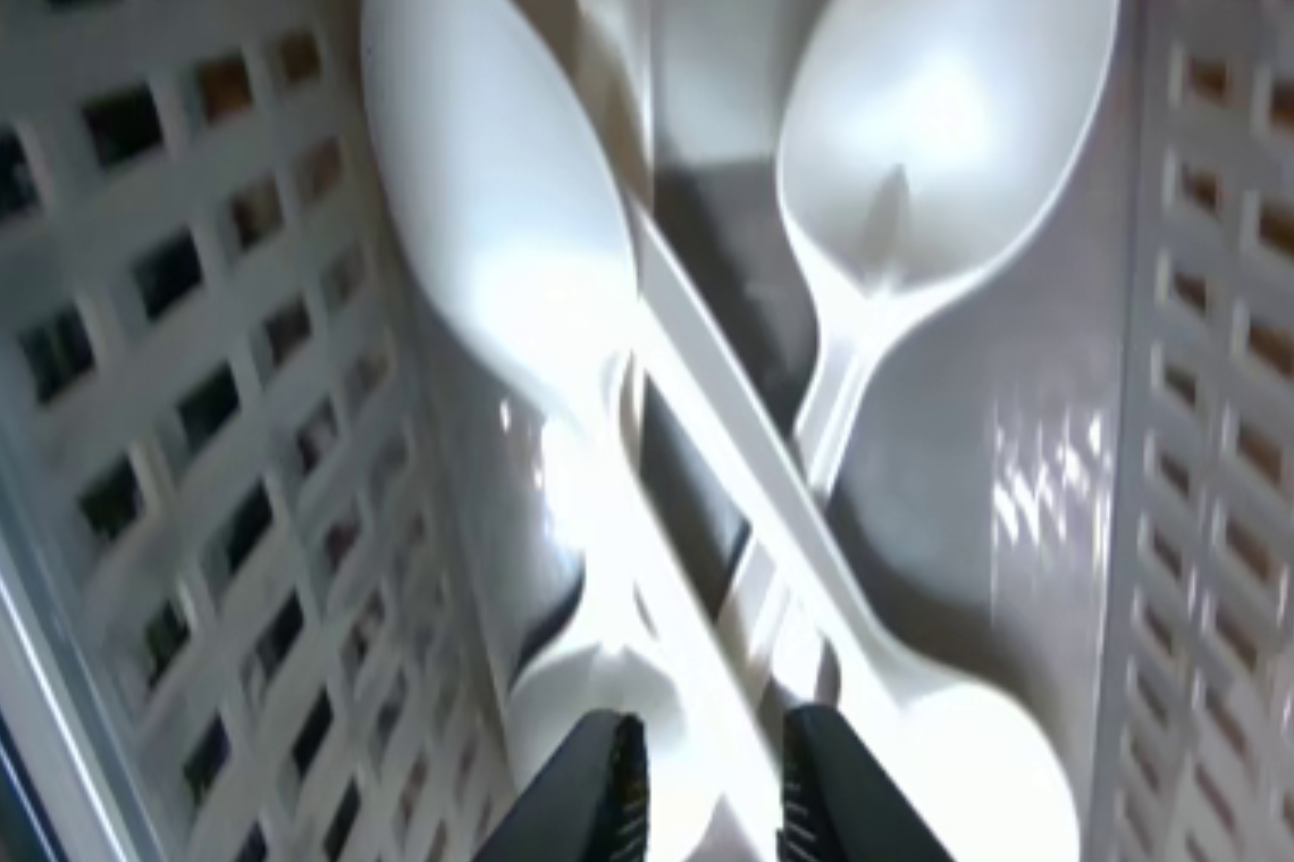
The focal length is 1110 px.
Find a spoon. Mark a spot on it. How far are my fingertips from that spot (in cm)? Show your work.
Where the fingertips would meet: at (692, 796), depth ≈ 9.5 cm
Spoon: at (951, 73), depth ≈ 14.1 cm
Forward = object depth - fingertip depth = 14.1 - 9.5 = 4.6 cm
Right of the fingertips ≈ 3.3 cm
Down from the fingertips ≈ -7.5 cm
Straight-line distance = √(forward² + right² + down²) = √(4.6² + 3.3² + (-7.5)²) = 9.4 cm
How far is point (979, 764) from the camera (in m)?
0.186
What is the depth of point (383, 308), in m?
0.151
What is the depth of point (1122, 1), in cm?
14.3
